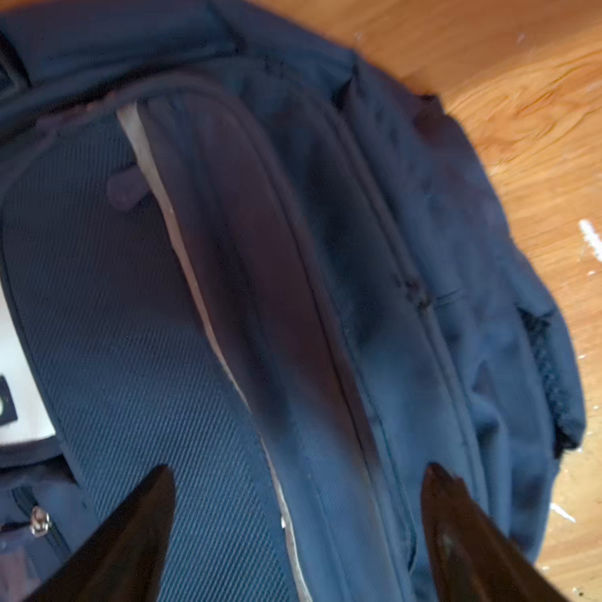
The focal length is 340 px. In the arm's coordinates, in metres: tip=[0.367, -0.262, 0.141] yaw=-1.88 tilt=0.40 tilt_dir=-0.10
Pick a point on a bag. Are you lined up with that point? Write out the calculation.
Bag: pixel (158, 243)
Spot straight below the gripper: (306, 359)
Gap right in the picture ≈ -0.064 m
Gap up in the picture ≈ 0.067 m
Picture right, in the arm's axes = (cos(yaw), sin(yaw)) = (cos(-1.88), sin(-1.88)) = (-0.304, -0.953)
Picture up, in the arm's axes = (-sin(yaw), cos(yaw)) = (0.953, -0.304)
Move = gap right × picture right + gap up × picture up = -0.064 × (-0.304, -0.953) + 0.067 × (0.953, -0.304) = (0.083, 0.041) m
Goal = tip + move = (0.367, -0.262) + (0.083, 0.041) = (0.450, -0.221) m
Distance to move = √(0.083² + 0.041²) = 0.093 m
Lined up (within 0.02 m)? 0.093 ≥ 0.02, so no
